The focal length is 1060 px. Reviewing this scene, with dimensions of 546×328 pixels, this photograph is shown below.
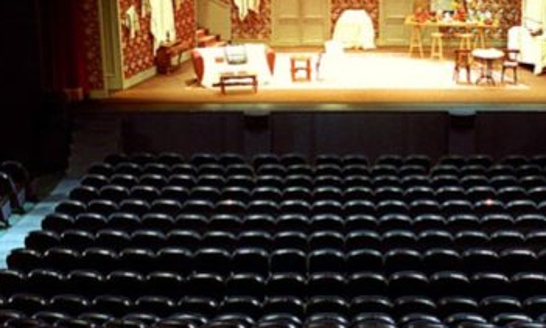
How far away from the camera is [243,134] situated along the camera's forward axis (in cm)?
1678

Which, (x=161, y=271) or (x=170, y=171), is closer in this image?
(x=161, y=271)

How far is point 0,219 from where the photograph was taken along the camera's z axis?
13692mm

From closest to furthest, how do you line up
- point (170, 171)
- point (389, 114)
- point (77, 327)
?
point (77, 327) < point (170, 171) < point (389, 114)

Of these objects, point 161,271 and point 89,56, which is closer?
point 161,271

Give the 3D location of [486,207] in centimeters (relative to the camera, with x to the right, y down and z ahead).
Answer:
(236, 48, 1160)

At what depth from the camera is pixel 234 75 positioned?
18.3m

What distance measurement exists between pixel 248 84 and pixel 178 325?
11.2 m

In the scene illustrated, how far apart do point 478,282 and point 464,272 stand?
487mm

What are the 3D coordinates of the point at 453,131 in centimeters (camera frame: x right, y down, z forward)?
(282, -52, 1647)

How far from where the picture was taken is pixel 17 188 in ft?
48.4

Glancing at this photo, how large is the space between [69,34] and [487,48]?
807cm

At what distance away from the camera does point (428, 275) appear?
948cm

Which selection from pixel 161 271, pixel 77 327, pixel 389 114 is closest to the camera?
pixel 77 327

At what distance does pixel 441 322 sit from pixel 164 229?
12.9 feet

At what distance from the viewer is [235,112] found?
55.1 ft

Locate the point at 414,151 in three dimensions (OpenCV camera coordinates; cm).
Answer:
(223, -20, 1662)

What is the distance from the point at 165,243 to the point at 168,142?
22.4 ft

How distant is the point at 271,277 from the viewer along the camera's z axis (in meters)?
9.18

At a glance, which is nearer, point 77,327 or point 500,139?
point 77,327

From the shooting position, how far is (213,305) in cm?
864

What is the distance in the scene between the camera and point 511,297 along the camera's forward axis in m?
8.81

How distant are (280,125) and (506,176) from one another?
457 cm
